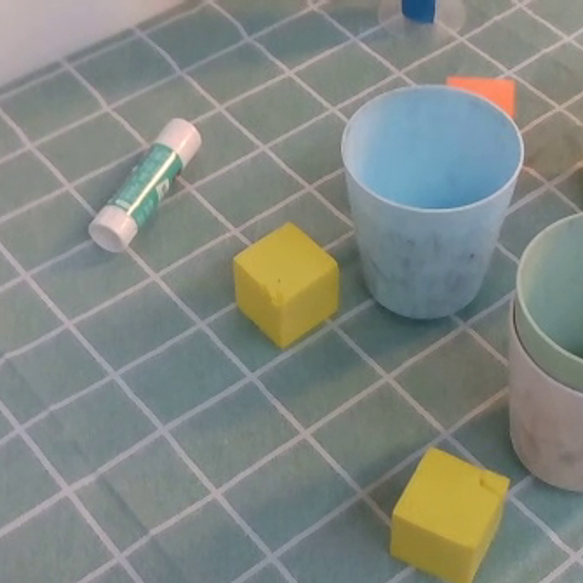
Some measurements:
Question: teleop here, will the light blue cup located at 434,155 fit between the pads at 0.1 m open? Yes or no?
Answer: yes

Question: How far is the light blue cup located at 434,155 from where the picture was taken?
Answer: It's roughly 48.7 cm from the lens.

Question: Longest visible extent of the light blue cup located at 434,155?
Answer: I'd guess 10.2 cm.

